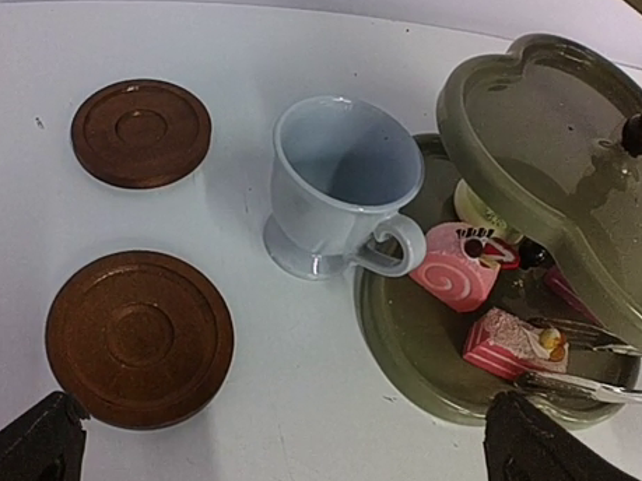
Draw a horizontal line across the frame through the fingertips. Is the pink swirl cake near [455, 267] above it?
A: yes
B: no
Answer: A
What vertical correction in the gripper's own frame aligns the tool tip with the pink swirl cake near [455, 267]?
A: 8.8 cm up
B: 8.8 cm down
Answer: B
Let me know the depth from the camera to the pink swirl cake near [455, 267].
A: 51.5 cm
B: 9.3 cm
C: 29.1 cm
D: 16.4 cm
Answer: C
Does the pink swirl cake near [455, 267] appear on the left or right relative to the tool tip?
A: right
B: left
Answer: A
